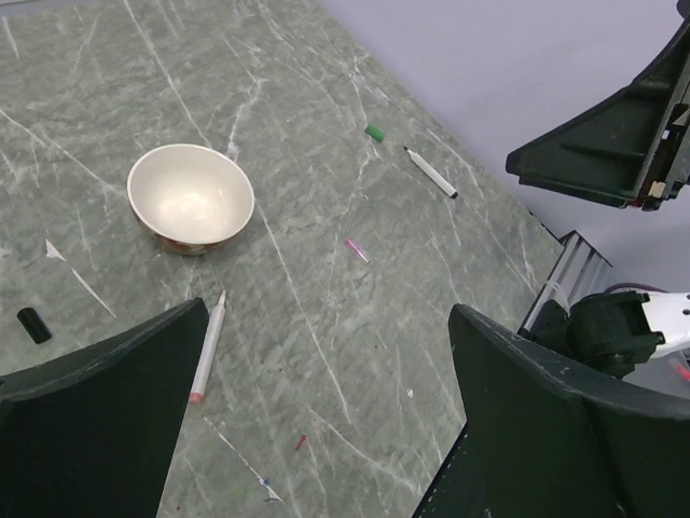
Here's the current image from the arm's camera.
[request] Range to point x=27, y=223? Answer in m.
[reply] Looks like 0.388 m.
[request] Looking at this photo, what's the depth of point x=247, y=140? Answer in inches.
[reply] About 21.4 in from the camera.
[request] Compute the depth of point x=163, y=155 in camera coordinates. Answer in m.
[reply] Depth: 0.415 m.
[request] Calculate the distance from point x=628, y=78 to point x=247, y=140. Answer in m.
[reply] approx 0.539 m
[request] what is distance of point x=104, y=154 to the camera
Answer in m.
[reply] I'd say 0.452 m.
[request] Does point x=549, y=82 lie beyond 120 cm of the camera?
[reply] No
